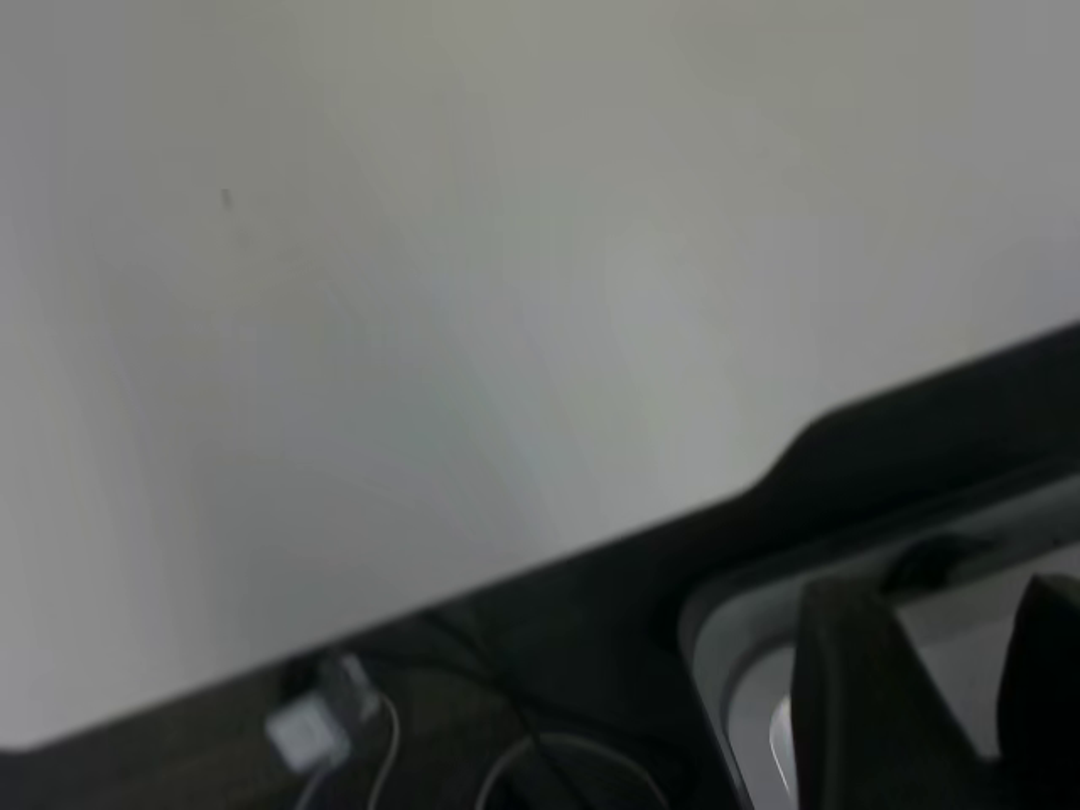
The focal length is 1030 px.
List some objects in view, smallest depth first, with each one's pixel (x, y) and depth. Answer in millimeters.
- black cable: [380, 657], 1587 mm
- black cable: [525, 697], 1597 mm
- white cable: [518, 750], 1600 mm

